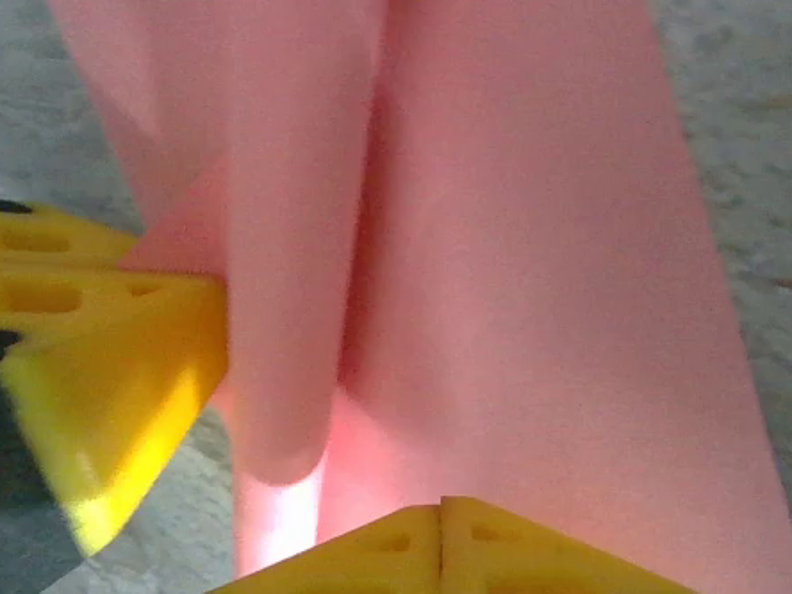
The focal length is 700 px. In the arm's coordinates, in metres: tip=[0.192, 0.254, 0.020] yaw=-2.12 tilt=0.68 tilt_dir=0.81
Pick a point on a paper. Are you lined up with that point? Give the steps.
Paper: pixel (539, 202)
Spot straight below the gripper: (472, 510)
Offset right in the image ≈ 0.010 m
Offset up in the image ≈ 0.046 m
Image right, in the arm's axes = (cos(yaw), sin(yaw)) = (cos(-2.12), sin(-2.12)) = (-0.522, -0.853)
Image up, in the arm's axes = (-sin(yaw), cos(yaw)) = (0.853, -0.522)
Move = offset right · image right + offset up · image up = 0.010 · (-0.522, -0.853) + 0.046 · (0.853, -0.522) = (0.034, -0.033) m
Goal = tip + move = (0.192, 0.254) + (0.034, -0.033) = (0.226, 0.221) m
Distance to move = √(0.034² + (-0.033)²) = 0.047 m
Lined up (within 0.02 m)? 0.047 ≥ 0.02, so no
